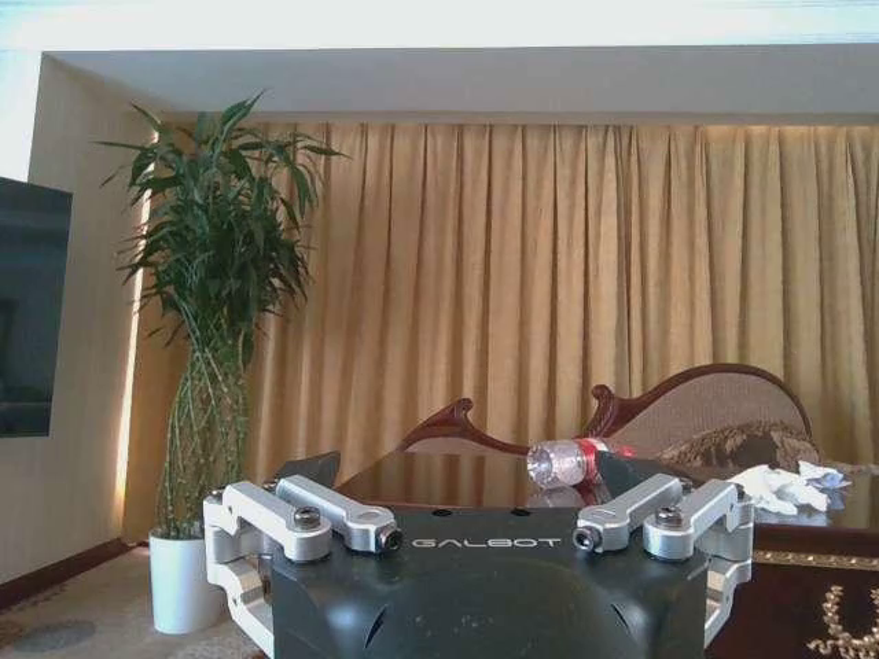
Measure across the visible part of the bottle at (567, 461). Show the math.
True size: about 6.8 cm
Edge pixels: (565, 439), (570, 485)
Size in pixels = sqrt((570 - 565)^2 + (485 - 439)^2) = 46 px
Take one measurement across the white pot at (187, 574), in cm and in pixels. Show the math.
True size: about 34.1 cm
Edge pixels: (185, 540), (191, 632)
Size in pixels = sqrt((191 - 185)^2 + (632 - 540)^2) = 92 px
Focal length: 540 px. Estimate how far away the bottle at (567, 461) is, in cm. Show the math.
Distance = focal length * true size / size in pixels = 540 * 6.8 / 46 = 79.8 cm
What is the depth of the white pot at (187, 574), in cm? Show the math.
Distance = focal length * true size / size in pixels = 540 * 34.1 / 92 = 200.2 cm
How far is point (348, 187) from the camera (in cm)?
287.5
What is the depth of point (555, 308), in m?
2.747
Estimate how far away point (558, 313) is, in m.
2.720
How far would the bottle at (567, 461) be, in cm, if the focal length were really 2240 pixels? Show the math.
Distance = focal length * true size / size in pixels = 2240 * 6.8 / 46 = 331.1 cm
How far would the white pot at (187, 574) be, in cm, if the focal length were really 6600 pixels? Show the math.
Distance = focal length * true size / size in pixels = 6600 * 34.1 / 92 = 2446.3 cm
